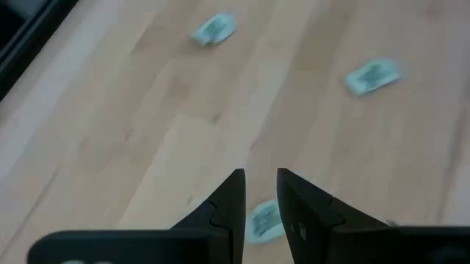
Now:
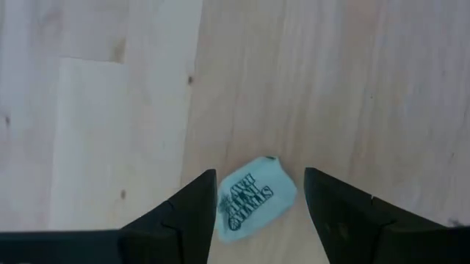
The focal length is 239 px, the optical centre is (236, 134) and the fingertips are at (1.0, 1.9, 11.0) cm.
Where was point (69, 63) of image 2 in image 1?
[182, 117]
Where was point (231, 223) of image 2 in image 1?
[258, 231]
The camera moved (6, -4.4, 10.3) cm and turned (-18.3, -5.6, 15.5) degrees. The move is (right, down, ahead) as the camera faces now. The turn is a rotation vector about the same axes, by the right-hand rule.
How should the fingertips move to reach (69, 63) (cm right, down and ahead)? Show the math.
Same point in image 1: (182, 117)
Lens distortion: small
Without the rotation = (182, 117) rotated by (18.3, 5.6, -15.5) degrees = (190, 51)
Parallax in x = 190 − 69 = 121 px
Pixels from centre = 190 − 236 = -46 px
Depth = (focal length × move right − pixels from centre × move ahead) / parallax = (239 × 6 − (-46) × 10.3) / 121 = (1434 − (-473.8)) / 121 = 1907.8 / 121 = 15.8 cm
Right of the camera ≈ -11.3 cm
Down from the camera ≈ -4.8 cm
From the fingertips = (right, down, depth) − fingertips = (-11.3, -4.8, 15.8) − (1.0, 1.9, 11.0) = (-12.3, -6.7, 4.8) cm
Between the fingers? no
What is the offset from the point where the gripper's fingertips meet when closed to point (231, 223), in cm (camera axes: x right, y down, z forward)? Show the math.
Same point in image 1: (258, 231)
Lens distortion: small
Without the rotation = (258, 231) rotated by (18.3, 5.6, -15.5) degrees = (293, 140)
Parallax in y = 140 − 223 = -83 px
Pixels from centre = 140 − 134 = 6 px
Depth = (focal length × move down − pixels from centre × move ahead) / parallax = (239 × (-4.4) − 6 × 10.3) / (-83) = (-1051.6 − 61.8) / (-83) = -1113.4 / (-83) = 13.4 cm
Right of the camera = (x − centre x) × depth / focal length = (231 − 236) × 13.4 / 239 = -0.3 cm
Down from the camera = (y − centre y) × depth / focal length = (223 − 134) × 13.4 / 239 = 5.0 cm
From the fingertips = (right, down, depth) − fingertips = (-0.3, 5.0, 13.4) − (1.0, 1.9, 11.0) = (-1.3, 3.1, 2.4) cm
Between the fingers? no
